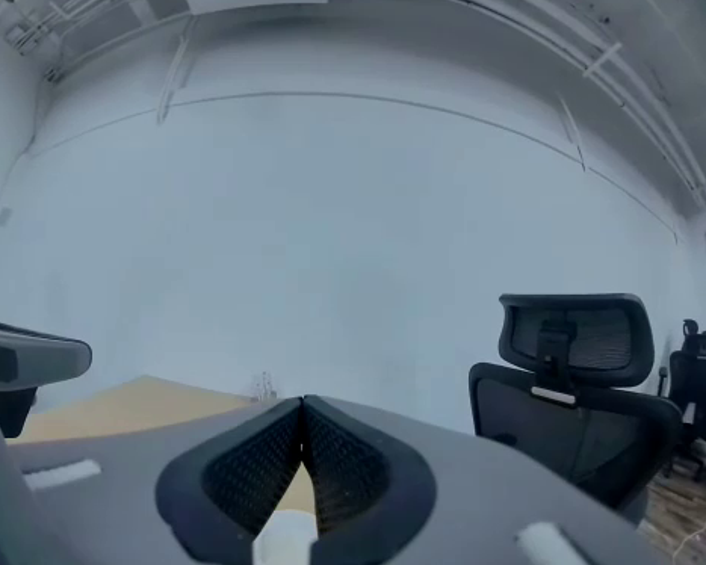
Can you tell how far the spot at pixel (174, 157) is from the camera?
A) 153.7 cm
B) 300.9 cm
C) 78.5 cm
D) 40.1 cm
C

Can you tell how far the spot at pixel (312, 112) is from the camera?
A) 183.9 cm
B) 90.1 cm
B

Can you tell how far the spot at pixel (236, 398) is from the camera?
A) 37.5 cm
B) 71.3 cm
B

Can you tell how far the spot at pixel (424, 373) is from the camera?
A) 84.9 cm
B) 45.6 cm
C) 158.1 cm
A

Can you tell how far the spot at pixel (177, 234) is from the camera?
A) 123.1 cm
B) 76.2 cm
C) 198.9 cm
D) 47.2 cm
B

